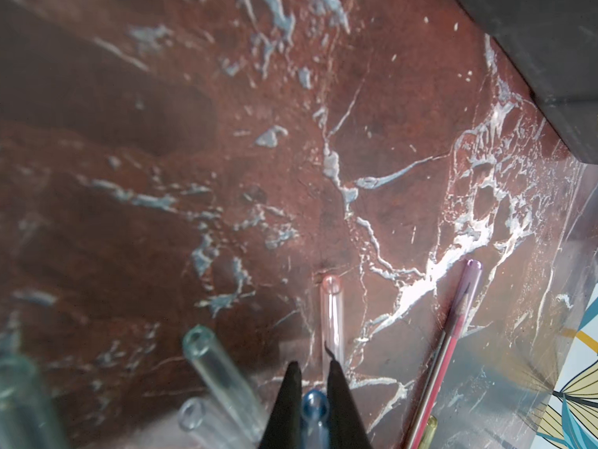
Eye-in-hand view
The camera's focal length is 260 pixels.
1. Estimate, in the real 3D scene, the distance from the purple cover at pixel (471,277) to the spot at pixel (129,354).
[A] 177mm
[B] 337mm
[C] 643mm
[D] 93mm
[A]
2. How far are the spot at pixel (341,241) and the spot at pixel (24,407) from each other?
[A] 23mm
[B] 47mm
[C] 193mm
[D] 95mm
[D]
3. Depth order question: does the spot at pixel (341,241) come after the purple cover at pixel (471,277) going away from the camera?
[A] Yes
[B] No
[B]
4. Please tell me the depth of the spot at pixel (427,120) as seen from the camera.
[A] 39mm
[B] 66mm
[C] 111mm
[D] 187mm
[C]
